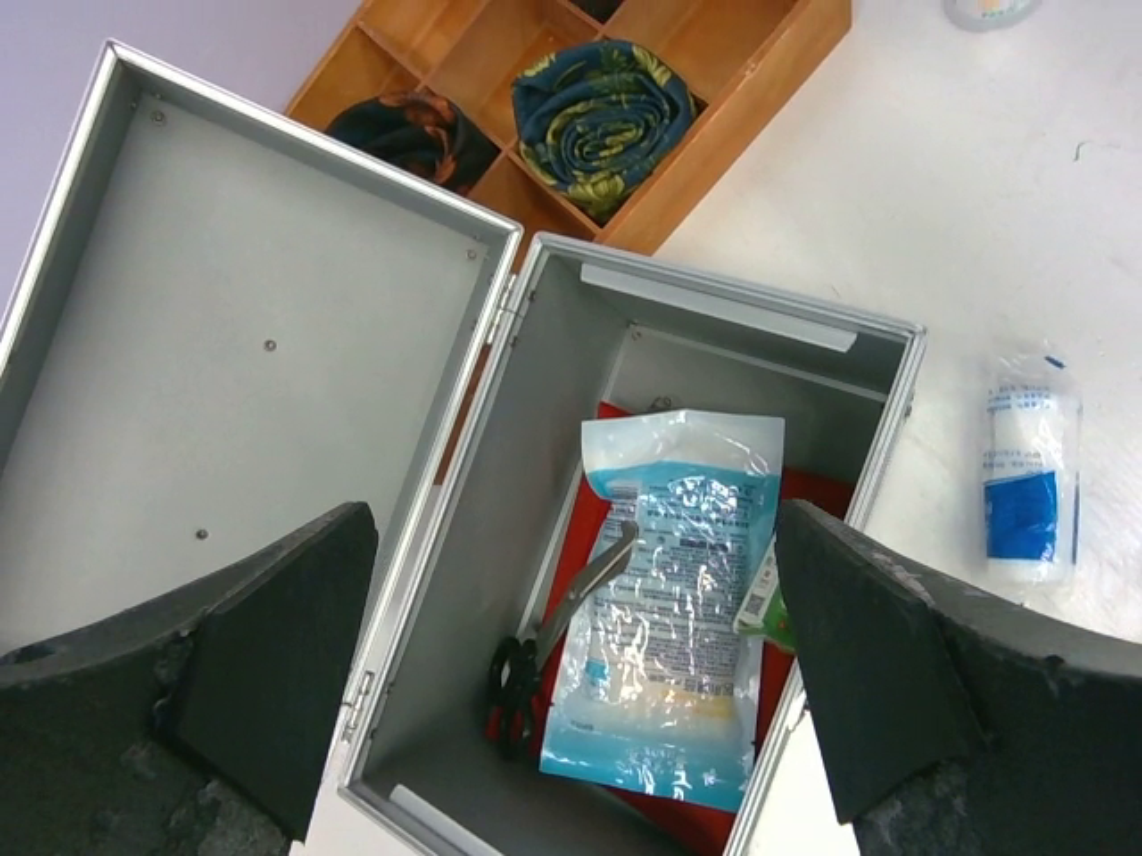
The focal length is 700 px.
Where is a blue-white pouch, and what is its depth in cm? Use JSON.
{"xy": [655, 687], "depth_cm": 30.5}
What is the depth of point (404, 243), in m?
0.312
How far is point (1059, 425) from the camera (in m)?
0.283
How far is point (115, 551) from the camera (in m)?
0.284
